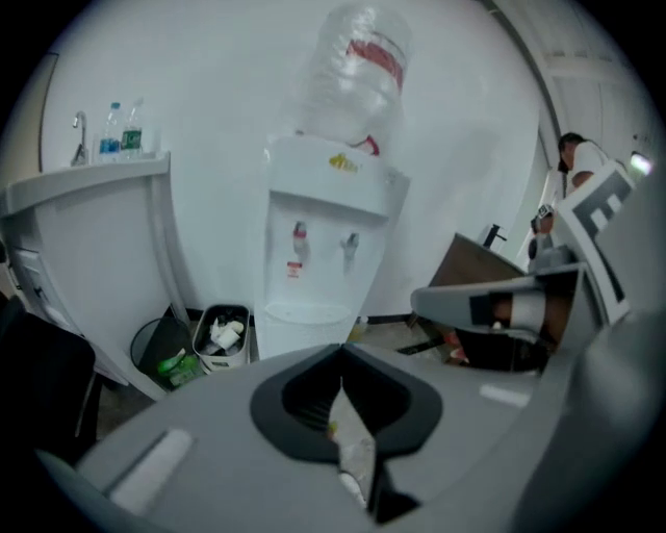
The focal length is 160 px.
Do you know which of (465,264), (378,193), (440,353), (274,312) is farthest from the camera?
(440,353)

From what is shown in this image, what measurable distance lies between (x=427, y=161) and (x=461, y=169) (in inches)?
9.64

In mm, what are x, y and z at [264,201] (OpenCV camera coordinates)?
(-124, -116, 254)

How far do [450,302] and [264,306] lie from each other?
0.383m

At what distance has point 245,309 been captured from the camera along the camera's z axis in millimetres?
626

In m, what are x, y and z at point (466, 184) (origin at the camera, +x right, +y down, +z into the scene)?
(0.695, -0.431, 0.627)

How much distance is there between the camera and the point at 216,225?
0.470 m

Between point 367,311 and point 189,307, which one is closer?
point 189,307

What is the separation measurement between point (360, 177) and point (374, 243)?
0.481 ft

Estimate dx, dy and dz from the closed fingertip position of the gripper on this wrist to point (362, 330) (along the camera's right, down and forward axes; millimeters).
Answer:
(147, 301, 715)

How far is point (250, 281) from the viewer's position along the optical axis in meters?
0.606

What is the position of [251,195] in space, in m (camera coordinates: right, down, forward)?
(-0.272, -0.233, 0.452)

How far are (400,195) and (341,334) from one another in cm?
42.9

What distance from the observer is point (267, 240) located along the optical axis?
0.981ft

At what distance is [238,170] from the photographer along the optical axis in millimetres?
402

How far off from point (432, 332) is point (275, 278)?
3.808 ft

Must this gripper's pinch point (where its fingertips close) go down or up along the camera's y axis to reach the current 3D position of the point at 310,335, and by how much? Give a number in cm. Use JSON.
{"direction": "down", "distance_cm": 15.9}

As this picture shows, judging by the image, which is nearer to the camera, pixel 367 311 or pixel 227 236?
pixel 227 236

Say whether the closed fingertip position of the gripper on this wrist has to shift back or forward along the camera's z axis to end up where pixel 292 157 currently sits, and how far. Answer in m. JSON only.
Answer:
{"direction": "forward", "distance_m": 0.115}

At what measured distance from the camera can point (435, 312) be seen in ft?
0.329

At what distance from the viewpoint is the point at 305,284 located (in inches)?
15.26

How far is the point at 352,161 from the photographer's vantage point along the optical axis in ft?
0.798

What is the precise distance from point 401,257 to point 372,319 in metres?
0.445

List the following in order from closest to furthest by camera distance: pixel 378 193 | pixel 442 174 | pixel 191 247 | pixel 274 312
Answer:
pixel 378 193 → pixel 274 312 → pixel 191 247 → pixel 442 174

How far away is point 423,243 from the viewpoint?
29.41 inches

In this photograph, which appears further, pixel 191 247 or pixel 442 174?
pixel 442 174

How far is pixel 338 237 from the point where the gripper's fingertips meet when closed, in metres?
0.259
